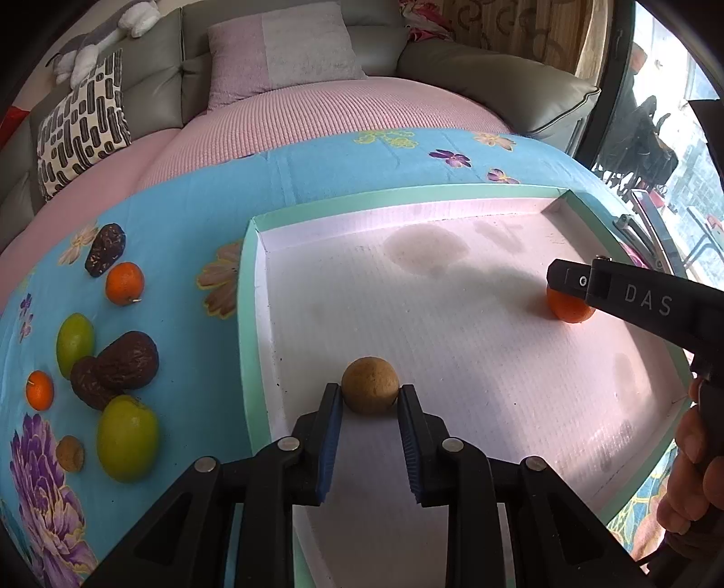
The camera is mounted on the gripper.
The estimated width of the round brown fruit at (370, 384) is 0.025 m.
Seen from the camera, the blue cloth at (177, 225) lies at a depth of 0.207 m.
